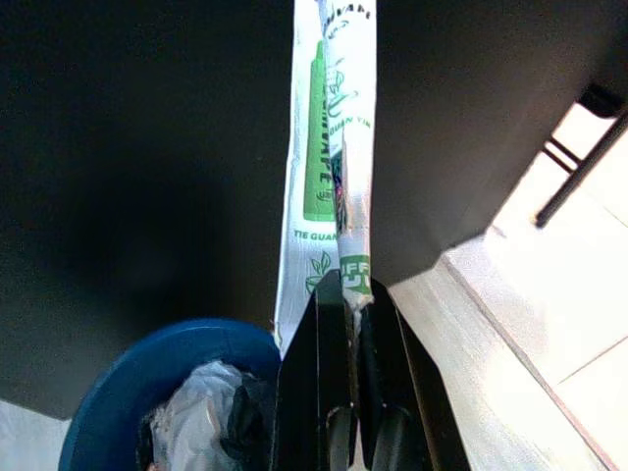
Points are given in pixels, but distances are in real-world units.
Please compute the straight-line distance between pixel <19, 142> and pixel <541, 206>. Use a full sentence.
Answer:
Pixel <541, 206> lies at a distance from pixel <19, 142> of about 106.1 centimeters.
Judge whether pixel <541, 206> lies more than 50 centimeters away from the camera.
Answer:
Yes
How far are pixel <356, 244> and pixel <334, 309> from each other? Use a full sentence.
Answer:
The distance separating pixel <356, 244> and pixel <334, 309> is roughly 1.4 centimeters.
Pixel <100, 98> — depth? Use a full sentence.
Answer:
The image puts pixel <100, 98> at a depth of 28.5 centimeters.
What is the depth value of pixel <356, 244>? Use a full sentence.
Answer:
The camera is separated from pixel <356, 244> by 8.2 centimeters.
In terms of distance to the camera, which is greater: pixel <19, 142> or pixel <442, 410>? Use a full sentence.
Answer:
Looking at pixel <19, 142> and pixel <442, 410>, the one further back is pixel <19, 142>.
